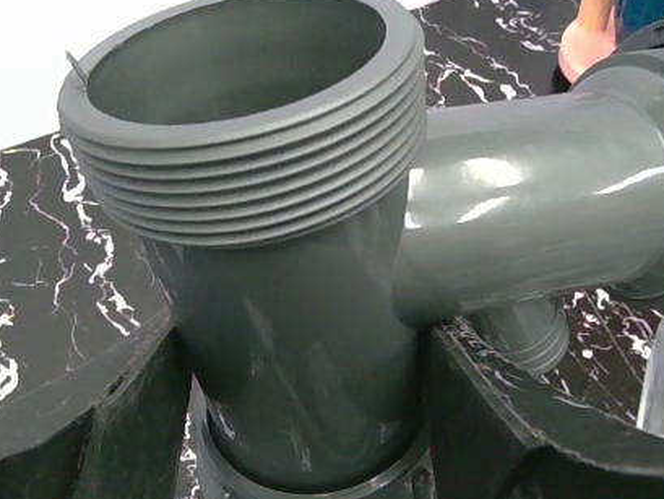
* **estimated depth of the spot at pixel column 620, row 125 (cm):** 12.5
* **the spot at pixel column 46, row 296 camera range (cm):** 47.6
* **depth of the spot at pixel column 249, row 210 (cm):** 8.7
